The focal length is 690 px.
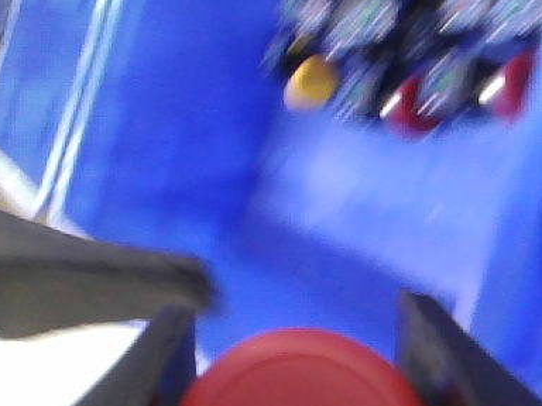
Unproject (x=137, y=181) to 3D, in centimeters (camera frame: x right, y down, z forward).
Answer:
(-10.9, -1.8, 57.1)

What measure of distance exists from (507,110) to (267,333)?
12.22 inches

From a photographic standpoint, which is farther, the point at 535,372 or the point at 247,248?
the point at 247,248

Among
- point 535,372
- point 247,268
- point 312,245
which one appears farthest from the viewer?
point 247,268

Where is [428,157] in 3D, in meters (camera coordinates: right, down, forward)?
(0.096, -0.028, 0.419)

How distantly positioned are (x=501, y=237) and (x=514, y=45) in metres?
0.221

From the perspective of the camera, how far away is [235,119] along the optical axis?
0.606 meters

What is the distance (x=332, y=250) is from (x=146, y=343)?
39.0 cm

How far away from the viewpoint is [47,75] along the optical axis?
905 mm

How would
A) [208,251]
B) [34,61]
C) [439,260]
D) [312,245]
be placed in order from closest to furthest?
[439,260], [312,245], [208,251], [34,61]

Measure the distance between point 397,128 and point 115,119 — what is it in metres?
0.237

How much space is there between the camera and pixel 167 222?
590mm

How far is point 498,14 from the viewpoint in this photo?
37.1cm

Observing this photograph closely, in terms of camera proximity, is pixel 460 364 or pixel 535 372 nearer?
pixel 460 364

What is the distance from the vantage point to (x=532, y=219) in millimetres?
181

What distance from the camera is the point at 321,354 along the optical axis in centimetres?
8.8

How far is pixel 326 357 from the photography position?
0.287 feet

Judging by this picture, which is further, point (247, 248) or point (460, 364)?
point (247, 248)

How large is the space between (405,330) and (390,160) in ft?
1.147

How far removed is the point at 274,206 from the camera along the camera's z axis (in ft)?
1.809

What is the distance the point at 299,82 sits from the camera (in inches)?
20.78

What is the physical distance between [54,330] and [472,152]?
26.3cm

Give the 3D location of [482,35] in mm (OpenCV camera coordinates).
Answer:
(120, -95, 387)
